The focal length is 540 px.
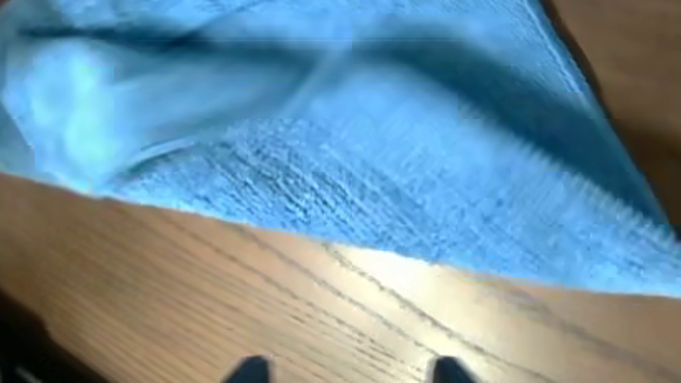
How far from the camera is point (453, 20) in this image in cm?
17.8

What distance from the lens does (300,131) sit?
0.203 metres

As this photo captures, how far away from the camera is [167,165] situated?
9.12 inches

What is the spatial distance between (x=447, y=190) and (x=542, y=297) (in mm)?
49

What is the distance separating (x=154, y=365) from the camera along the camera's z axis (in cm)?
28.7

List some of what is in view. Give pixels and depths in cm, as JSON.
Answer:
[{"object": "cloth", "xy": [318, 89], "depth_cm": 19.8}]

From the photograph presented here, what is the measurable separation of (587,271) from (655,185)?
0.033 m

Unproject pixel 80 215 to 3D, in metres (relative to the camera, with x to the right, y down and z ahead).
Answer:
(-0.143, 0.013, 0.295)

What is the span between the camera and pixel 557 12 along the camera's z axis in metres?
0.165

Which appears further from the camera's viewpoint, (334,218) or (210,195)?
(210,195)

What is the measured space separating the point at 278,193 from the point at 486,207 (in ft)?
0.266

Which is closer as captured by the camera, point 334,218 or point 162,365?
point 334,218

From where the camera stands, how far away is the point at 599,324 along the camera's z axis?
0.174m

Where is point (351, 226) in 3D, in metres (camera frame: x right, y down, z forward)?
(0.004, 0.013, 0.202)

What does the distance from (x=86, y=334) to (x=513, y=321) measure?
0.246 metres

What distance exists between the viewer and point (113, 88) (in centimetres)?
23.5

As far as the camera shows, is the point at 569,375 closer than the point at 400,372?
Yes

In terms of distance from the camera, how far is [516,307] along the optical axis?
187mm
